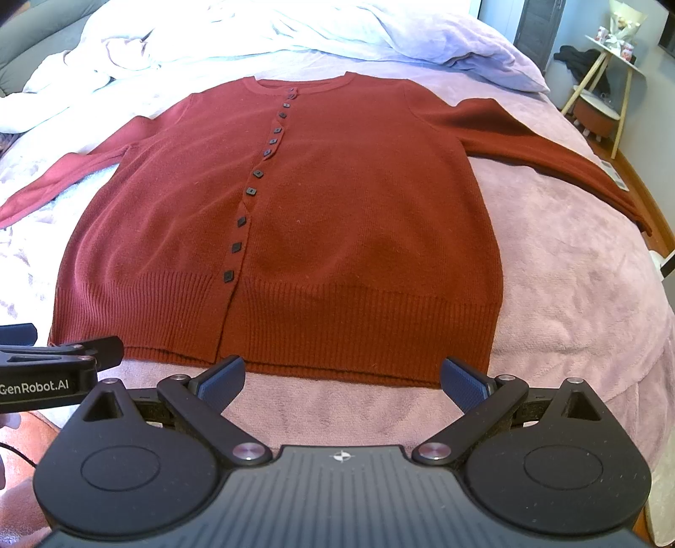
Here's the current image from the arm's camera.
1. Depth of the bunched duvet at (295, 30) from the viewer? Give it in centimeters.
I'd estimate 58.8cm.
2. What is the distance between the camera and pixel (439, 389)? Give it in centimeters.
Estimated at 22.9cm.
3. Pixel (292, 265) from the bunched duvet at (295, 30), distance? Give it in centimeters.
Roughly 69.6cm in a straight line.
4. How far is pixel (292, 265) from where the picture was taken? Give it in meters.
Roughly 0.268m from the viewpoint.
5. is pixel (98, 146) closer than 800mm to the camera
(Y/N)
Y.
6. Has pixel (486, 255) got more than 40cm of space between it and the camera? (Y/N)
N.
